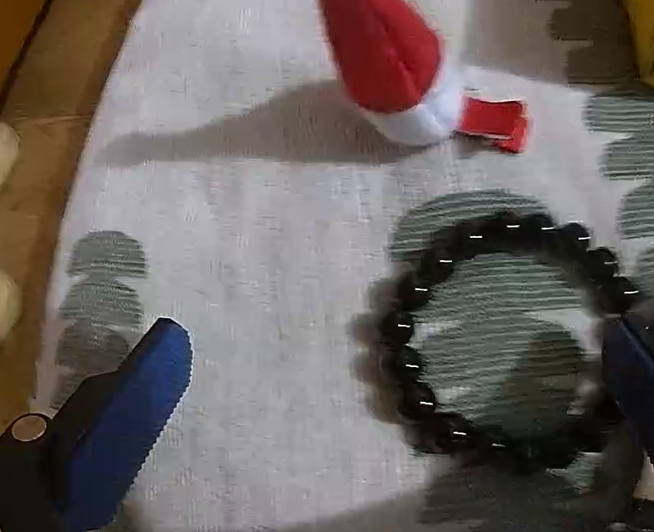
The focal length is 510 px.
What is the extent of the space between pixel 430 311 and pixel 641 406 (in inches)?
2.15

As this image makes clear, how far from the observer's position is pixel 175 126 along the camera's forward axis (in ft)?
0.553

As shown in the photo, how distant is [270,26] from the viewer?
6.52 inches

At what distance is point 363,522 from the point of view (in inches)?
4.23

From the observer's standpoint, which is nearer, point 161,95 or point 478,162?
point 478,162

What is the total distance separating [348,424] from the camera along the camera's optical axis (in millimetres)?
116

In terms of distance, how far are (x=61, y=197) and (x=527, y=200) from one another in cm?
73.3

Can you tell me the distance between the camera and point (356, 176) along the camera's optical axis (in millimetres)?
137

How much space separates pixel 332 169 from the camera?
0.459 feet

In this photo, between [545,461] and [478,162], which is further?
[478,162]

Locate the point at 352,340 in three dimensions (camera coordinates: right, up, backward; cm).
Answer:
(0.6, -1.8, -12.3)

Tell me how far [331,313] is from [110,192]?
0.322 feet

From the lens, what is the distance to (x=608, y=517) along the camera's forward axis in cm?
9.7

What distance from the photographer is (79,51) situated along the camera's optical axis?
770mm

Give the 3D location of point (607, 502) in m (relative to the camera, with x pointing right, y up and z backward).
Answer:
(0.063, -0.059, -0.099)

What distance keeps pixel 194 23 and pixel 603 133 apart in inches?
6.14

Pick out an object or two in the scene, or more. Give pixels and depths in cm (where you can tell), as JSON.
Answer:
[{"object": "black bead bracelet", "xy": [499, 334]}, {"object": "red santa hat clip", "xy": [383, 52], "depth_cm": 10.3}]

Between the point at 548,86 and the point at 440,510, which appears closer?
the point at 440,510
